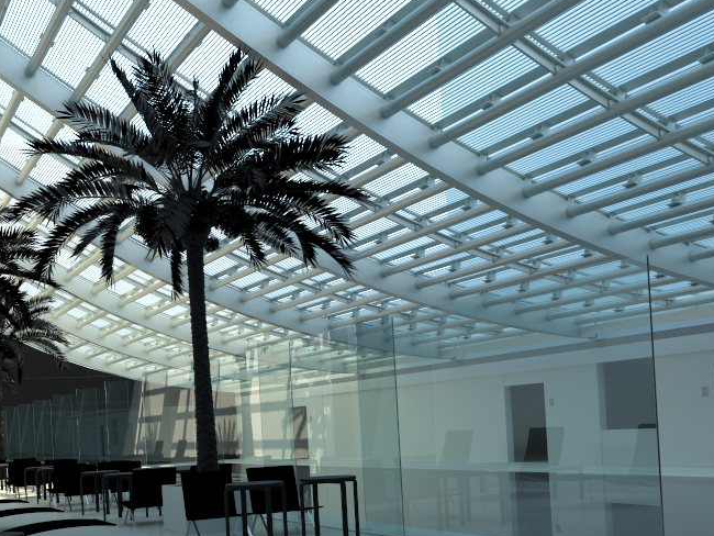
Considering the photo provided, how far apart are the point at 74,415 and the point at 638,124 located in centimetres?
1762

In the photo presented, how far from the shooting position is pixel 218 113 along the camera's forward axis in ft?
47.1

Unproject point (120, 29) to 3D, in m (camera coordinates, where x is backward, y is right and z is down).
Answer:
(-16.01, -3.85, -3.82)

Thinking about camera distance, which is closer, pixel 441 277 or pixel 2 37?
pixel 2 37

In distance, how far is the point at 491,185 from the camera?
637 inches

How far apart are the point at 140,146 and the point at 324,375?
3.80m

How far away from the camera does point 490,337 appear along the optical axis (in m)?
9.84

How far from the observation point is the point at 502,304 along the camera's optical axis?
9.70 meters

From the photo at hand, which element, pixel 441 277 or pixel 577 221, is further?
pixel 441 277

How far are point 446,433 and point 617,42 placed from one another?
526 cm

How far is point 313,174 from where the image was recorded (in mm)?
18246

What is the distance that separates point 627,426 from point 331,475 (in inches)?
213

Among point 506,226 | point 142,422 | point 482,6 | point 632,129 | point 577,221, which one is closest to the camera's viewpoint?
point 482,6

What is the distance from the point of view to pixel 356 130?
16009 mm

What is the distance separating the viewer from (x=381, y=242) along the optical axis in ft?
67.2

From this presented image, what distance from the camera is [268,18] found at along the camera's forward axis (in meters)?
14.8

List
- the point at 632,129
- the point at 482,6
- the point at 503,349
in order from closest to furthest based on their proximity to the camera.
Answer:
the point at 503,349
the point at 482,6
the point at 632,129

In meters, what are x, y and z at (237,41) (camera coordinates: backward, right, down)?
(-14.40, -1.74, -3.23)

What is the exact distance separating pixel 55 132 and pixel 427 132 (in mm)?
9000

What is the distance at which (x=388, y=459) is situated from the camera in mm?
11122

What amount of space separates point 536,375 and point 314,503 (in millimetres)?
3758

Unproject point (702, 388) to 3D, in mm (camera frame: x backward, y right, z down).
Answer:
(-22317, 7829, 2772)

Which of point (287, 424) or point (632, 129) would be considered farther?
point (632, 129)
